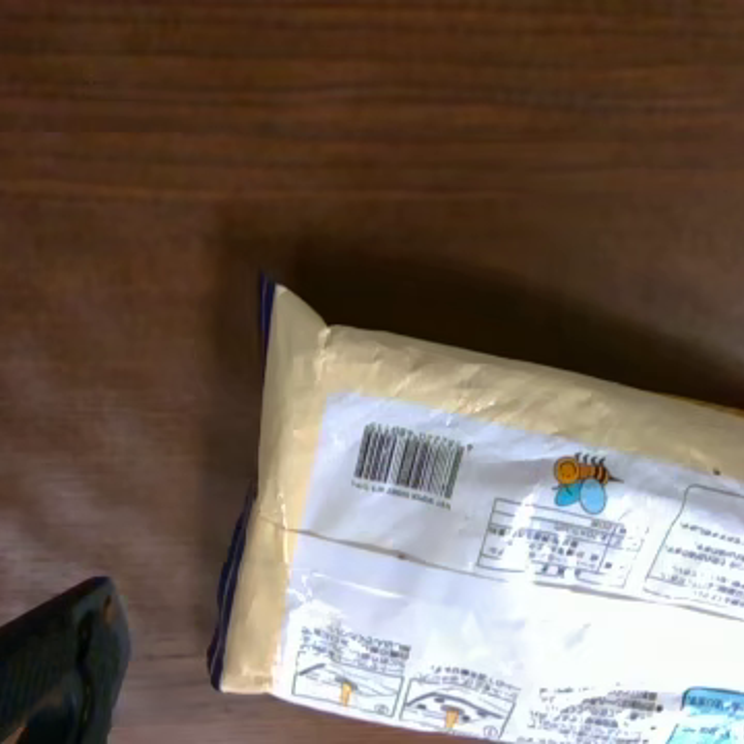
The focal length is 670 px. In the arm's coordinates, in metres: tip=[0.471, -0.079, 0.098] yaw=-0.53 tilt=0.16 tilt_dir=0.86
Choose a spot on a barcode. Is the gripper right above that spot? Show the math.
Barcode: pixel (410, 461)
Going straight down, the gripper lands at: (450, 427)
Gap right in the picture ≈ -0.010 m
Gap up in the picture ≈ -0.008 m
Picture right, in the arm's axes = (cos(yaw), sin(yaw)) = (cos(-0.53), sin(-0.53)) = (0.863, -0.506)
Picture up, in the arm's axes = (-sin(yaw), cos(yaw)) = (0.506, 0.863)
Move = gap right * picture right + gap up * picture up = -0.010 * (0.863, -0.506) + (-0.008) * (0.506, 0.863) = (-0.013, -0.002) m
Goal = tip + move = (0.471, -0.079) + (-0.013, -0.002) = (0.458, -0.081) m
Length of the move = sqrt((-0.013)^2 + (-0.002)^2) = 0.013 m
Lined up (within 0.02 m)? 0.013 < 0.02, so yes
